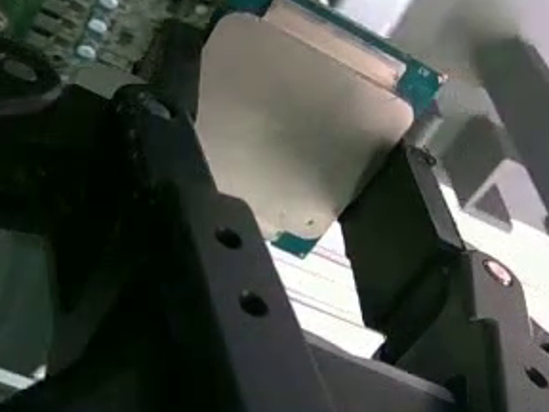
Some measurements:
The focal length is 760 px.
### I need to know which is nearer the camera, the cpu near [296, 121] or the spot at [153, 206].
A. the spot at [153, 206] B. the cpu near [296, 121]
A

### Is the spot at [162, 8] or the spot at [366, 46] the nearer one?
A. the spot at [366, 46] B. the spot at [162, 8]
A

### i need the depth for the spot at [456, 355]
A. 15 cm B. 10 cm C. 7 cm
B

